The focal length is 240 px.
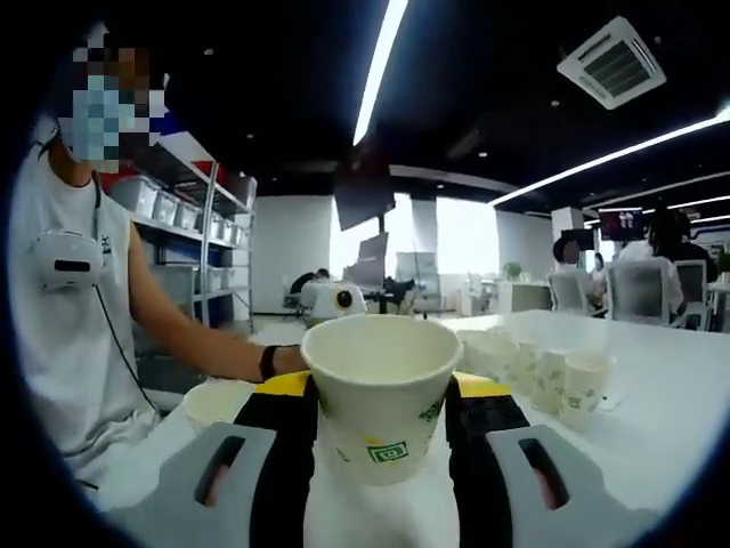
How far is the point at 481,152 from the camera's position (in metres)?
3.41

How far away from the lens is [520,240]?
549.8 centimetres

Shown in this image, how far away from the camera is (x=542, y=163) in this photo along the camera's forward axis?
3.33 metres

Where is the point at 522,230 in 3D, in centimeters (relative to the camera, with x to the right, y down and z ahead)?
(383.0, -91.9, 554.7)

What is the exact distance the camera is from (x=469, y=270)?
5245 millimetres

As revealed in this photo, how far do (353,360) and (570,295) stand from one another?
6.821 ft

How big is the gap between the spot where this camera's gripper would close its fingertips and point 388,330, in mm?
20

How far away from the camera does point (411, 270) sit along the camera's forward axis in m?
4.72

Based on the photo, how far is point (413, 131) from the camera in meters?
3.08

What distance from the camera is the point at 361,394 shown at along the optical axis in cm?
7.5

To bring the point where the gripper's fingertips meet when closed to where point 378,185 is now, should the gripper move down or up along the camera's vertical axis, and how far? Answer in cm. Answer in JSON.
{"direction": "up", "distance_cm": 35.6}

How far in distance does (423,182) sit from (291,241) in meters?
3.01

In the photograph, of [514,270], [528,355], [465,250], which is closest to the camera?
[528,355]

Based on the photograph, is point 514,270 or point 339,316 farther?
point 514,270

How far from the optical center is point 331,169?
405.6 centimetres

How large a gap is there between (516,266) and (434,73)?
3582 mm

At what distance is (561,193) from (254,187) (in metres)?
6.22

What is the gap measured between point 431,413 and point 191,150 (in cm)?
359.1

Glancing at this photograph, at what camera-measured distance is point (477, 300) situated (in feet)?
14.07

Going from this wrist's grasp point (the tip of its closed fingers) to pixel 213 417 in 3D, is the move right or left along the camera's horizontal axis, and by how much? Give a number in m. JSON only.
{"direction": "left", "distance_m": 0.225}

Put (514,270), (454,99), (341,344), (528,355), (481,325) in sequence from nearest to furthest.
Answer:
(341,344) → (528,355) → (481,325) → (454,99) → (514,270)

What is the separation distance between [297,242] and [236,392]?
477.0cm

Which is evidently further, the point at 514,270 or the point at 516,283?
the point at 514,270

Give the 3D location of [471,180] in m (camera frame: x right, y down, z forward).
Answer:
(1.863, -1.670, 4.374)

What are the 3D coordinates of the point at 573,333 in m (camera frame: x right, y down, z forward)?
(0.593, 0.210, 0.536)

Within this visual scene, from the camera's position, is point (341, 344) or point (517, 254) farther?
point (517, 254)

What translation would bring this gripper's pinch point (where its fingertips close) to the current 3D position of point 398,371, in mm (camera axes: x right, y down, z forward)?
(0, 5, -1)
